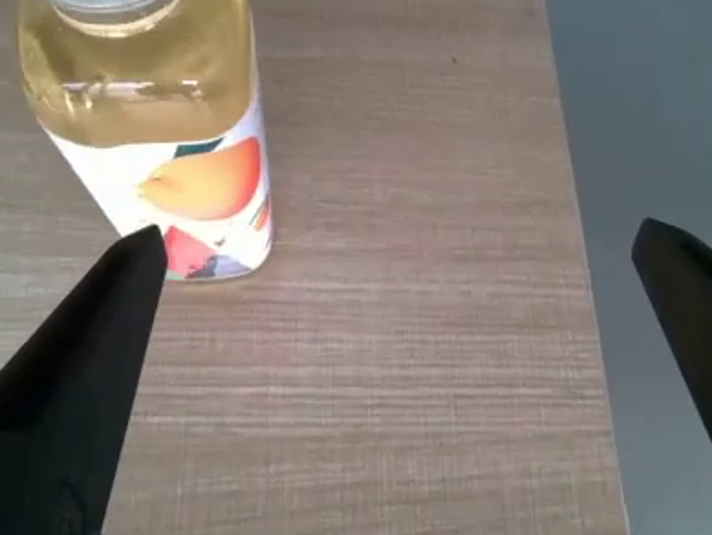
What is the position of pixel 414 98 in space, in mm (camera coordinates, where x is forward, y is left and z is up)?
(318, -31, 90)

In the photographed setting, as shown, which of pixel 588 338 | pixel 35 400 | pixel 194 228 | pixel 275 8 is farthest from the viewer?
pixel 275 8

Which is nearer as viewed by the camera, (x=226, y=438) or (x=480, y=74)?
(x=226, y=438)

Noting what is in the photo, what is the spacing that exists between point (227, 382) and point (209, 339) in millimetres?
20

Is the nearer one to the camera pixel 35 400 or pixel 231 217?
pixel 35 400

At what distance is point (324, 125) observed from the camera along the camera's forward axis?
0.31 metres

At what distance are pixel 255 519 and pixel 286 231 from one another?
125 mm

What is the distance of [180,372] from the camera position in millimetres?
249

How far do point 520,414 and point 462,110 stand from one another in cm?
15.9

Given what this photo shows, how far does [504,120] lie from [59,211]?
8.90 inches

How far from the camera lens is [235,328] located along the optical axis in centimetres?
25.9

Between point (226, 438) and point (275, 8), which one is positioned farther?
point (275, 8)

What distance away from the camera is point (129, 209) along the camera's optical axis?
0.20m

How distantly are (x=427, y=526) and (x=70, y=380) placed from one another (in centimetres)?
18.6

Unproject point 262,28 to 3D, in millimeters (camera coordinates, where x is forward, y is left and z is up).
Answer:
(328, 51, 131)

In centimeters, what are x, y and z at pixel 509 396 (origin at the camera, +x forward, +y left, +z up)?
(25.9, -6.6, -5.6)

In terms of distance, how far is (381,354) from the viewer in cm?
26.1

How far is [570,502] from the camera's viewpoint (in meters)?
0.24

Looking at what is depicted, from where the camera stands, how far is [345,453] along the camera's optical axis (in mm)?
242

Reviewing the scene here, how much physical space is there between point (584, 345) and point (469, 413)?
64mm

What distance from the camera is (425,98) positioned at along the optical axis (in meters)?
0.32

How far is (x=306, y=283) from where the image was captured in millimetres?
271

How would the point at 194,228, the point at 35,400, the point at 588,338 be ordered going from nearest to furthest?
the point at 35,400, the point at 194,228, the point at 588,338
